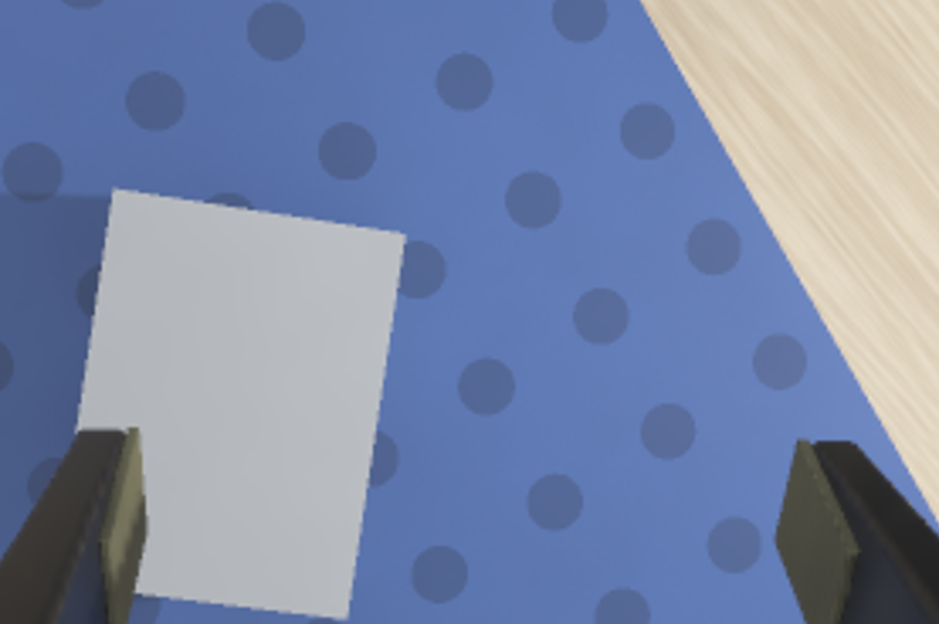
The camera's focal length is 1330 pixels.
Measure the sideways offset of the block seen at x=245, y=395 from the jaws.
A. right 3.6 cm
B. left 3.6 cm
B
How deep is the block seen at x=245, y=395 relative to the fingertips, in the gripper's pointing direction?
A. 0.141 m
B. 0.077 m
A
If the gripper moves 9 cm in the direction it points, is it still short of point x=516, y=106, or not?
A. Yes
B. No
A
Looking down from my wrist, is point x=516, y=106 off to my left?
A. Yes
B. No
B
